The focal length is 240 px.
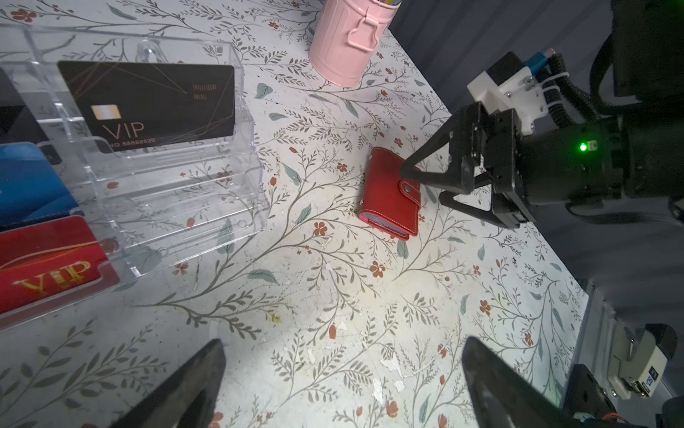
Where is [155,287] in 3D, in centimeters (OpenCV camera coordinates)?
(-13.7, 5.0, 17.5)

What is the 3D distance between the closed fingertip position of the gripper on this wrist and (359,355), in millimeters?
143

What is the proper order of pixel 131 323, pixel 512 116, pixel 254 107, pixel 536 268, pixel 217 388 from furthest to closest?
pixel 536 268, pixel 254 107, pixel 512 116, pixel 131 323, pixel 217 388

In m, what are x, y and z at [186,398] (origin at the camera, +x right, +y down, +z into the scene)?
(-0.047, 0.052, 0.073)

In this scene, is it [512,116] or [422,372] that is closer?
[512,116]

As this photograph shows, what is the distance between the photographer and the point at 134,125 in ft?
0.502

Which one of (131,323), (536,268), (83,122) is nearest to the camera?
(83,122)

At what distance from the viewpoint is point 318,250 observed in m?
0.244

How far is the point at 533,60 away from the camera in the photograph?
225 millimetres

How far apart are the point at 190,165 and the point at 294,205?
0.335ft

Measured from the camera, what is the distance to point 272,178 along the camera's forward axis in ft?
0.840

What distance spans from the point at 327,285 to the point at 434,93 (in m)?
0.466

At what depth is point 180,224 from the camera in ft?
0.654

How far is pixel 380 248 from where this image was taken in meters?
0.279

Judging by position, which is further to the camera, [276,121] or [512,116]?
[276,121]

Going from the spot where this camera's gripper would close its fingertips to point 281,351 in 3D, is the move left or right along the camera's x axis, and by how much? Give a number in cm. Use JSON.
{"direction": "left", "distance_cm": 4.8}

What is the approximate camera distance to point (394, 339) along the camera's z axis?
0.786ft

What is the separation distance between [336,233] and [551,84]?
0.777 feet

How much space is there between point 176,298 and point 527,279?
462mm

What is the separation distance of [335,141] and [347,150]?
19 mm

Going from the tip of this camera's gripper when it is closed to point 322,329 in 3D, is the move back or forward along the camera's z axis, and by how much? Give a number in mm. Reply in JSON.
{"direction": "forward", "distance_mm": 119}

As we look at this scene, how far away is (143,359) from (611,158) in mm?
337

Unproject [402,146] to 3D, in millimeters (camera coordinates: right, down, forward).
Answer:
(97, -102, 385)

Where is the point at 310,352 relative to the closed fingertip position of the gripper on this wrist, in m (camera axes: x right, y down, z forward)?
(-0.026, 0.057, 0.107)

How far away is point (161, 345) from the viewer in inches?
6.43

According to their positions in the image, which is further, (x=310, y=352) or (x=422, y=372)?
(x=422, y=372)

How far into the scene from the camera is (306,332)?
206 mm
